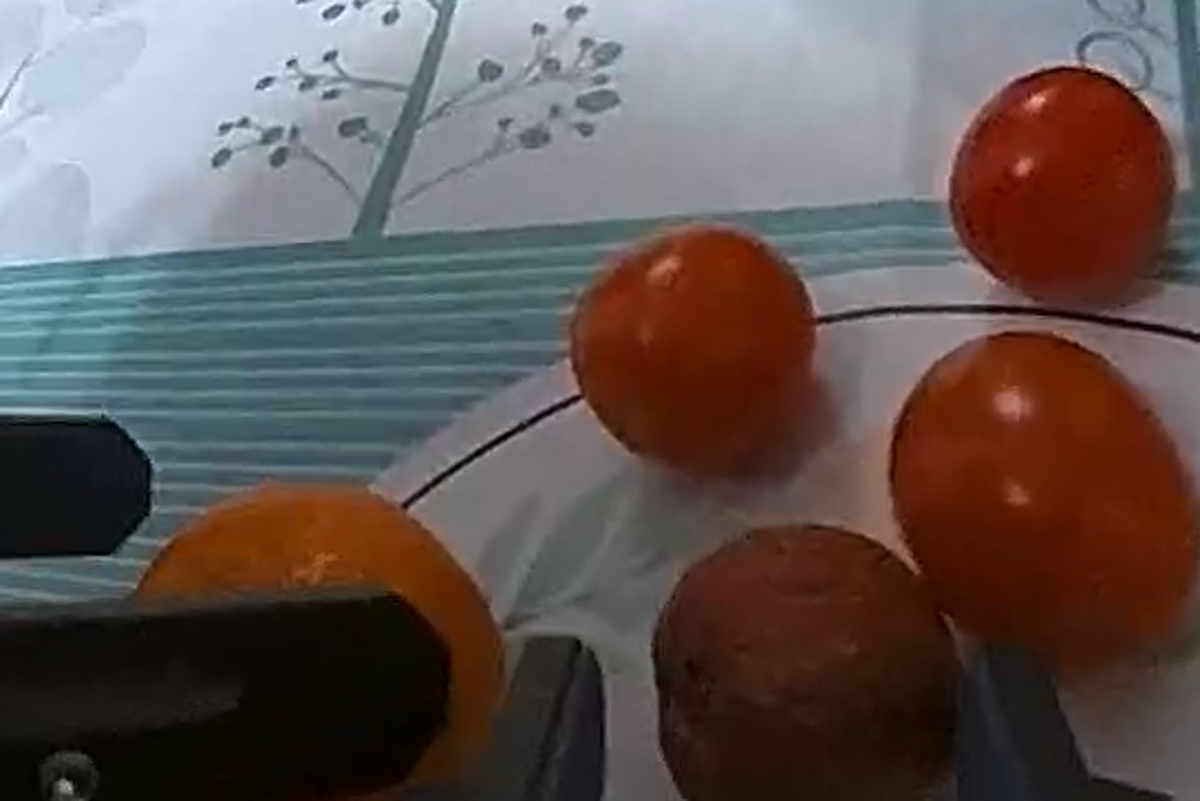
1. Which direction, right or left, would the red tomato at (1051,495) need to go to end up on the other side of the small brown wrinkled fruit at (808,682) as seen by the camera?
Left
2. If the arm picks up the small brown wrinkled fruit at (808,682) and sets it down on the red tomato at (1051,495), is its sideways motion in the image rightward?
Yes
